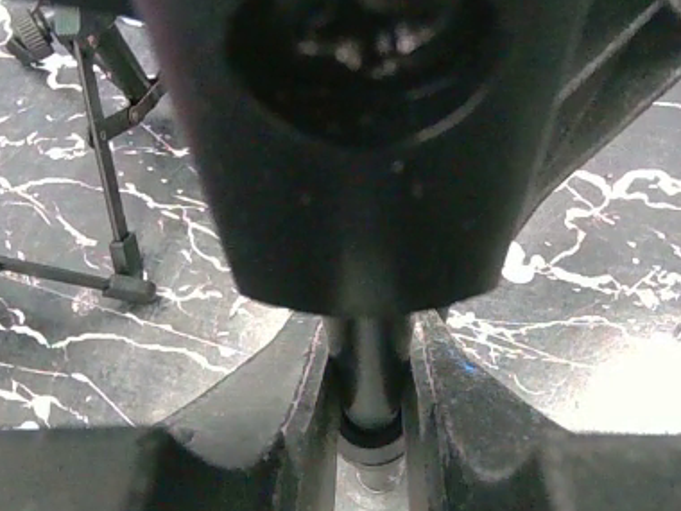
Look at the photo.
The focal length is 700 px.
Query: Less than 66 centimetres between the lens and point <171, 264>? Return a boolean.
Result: true
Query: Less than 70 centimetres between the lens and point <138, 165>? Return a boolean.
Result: true
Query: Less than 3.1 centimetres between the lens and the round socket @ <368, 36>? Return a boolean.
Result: false
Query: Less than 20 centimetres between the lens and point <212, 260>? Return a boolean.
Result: false
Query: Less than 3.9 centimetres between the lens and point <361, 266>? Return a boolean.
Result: false
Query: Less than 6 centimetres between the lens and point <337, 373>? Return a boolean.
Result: false
